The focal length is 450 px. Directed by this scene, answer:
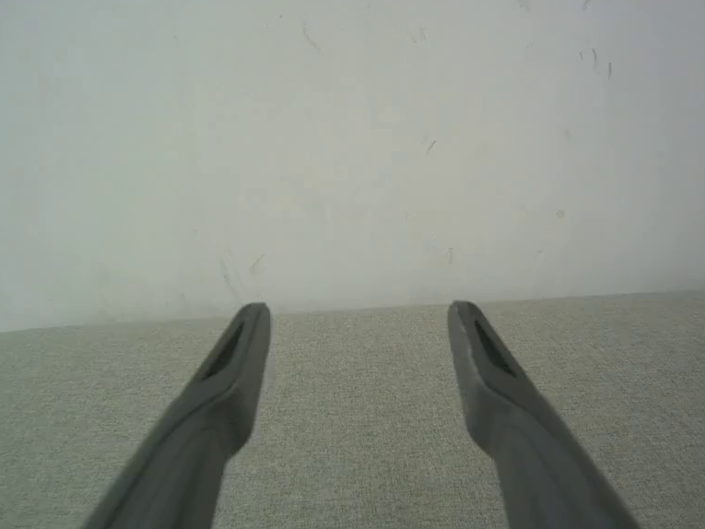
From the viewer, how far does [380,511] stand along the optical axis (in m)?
0.219

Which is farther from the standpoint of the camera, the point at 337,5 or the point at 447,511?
the point at 337,5

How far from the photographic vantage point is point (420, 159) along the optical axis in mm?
442

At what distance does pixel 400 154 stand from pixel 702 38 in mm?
309

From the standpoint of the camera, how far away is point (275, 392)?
0.306 metres

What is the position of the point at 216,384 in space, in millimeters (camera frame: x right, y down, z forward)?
(-24, 21, 81)

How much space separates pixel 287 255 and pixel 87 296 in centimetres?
21.8

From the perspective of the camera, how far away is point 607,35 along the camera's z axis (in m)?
0.396

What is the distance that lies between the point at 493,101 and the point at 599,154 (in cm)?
13.0

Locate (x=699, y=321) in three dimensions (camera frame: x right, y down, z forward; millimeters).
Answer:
(262, 43, 329)

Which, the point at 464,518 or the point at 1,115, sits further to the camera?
the point at 1,115

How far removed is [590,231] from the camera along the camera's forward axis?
1.605 feet

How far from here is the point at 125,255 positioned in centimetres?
47.5

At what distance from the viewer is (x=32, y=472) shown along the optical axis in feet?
0.858

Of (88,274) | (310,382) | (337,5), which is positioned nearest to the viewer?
(310,382)

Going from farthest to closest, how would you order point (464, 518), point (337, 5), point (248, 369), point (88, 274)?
point (88, 274) → point (337, 5) → point (464, 518) → point (248, 369)

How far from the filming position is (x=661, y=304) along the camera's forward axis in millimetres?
356

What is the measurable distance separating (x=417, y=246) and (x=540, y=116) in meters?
0.178

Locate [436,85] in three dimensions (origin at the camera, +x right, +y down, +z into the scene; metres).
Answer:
(0.077, -0.165, 0.409)

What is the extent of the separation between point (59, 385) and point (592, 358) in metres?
0.376

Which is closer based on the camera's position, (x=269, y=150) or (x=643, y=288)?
(x=269, y=150)

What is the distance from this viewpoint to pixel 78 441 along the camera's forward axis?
280mm

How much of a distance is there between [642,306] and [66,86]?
1.705 ft
